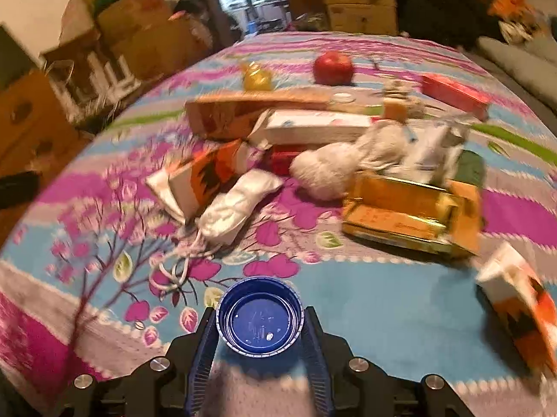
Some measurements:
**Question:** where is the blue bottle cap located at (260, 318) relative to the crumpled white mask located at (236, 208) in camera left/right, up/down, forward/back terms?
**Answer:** right 16 millimeters / down 61 millimeters / back 63 millimeters

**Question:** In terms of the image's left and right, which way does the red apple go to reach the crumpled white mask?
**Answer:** left

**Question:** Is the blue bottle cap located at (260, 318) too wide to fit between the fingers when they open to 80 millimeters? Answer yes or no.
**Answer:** no

